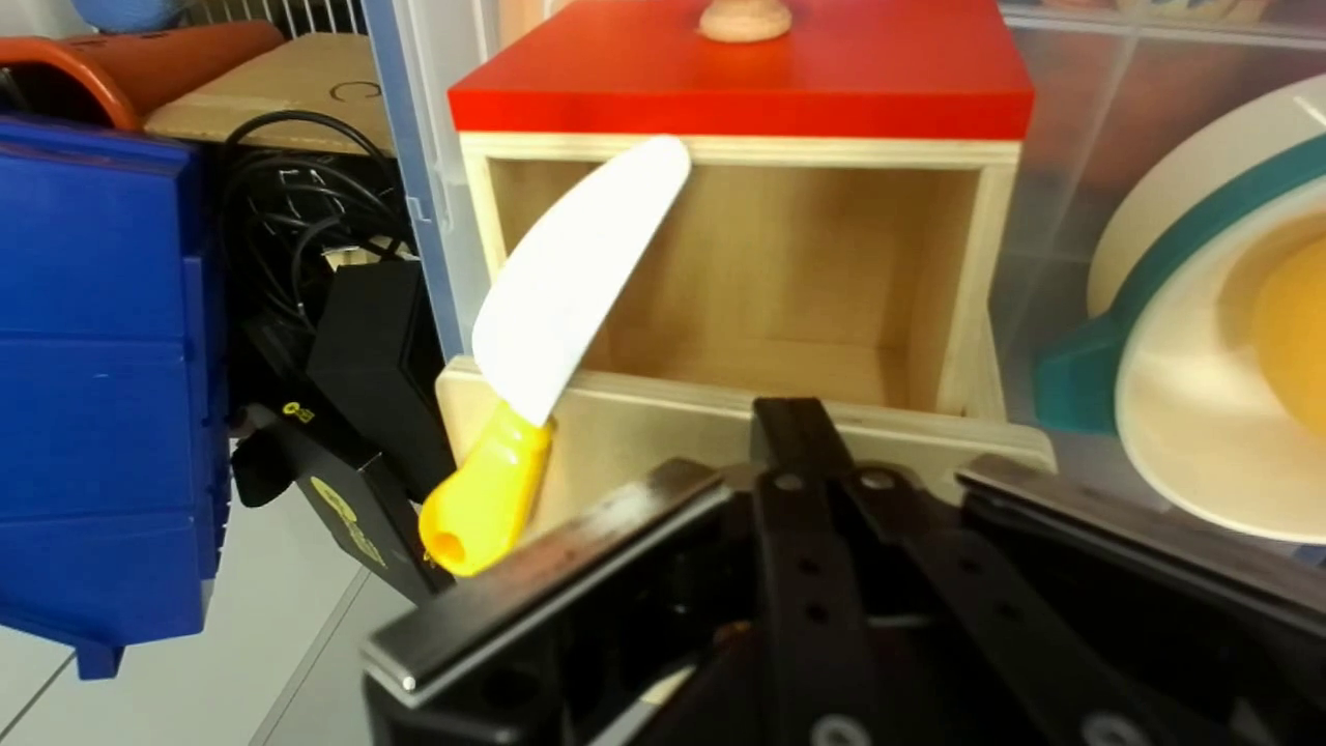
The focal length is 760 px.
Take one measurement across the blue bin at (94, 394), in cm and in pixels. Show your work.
True span: about 35.6 cm
Edge pixels: (114, 133), (114, 675)
Apparent span = 675 - 133 = 542 px
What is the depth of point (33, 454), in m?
0.444
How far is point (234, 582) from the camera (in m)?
1.087
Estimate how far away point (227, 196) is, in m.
0.468
